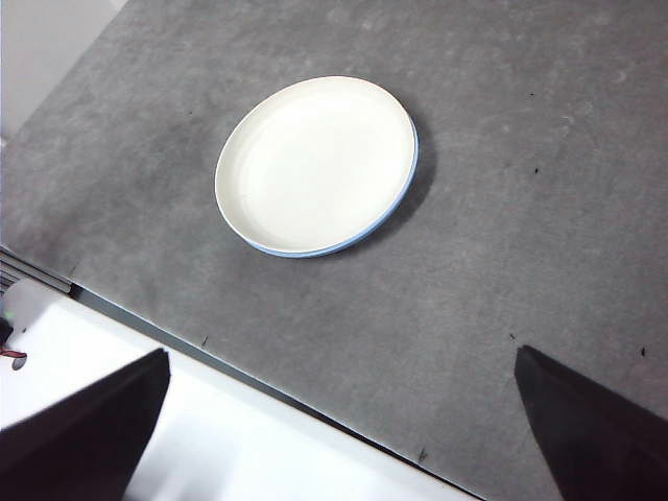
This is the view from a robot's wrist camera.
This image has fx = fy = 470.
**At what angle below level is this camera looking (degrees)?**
55 degrees

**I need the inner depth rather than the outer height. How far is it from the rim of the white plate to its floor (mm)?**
24 millimetres

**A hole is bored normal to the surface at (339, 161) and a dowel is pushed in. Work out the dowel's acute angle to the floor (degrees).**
88 degrees

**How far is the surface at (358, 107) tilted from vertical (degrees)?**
57 degrees

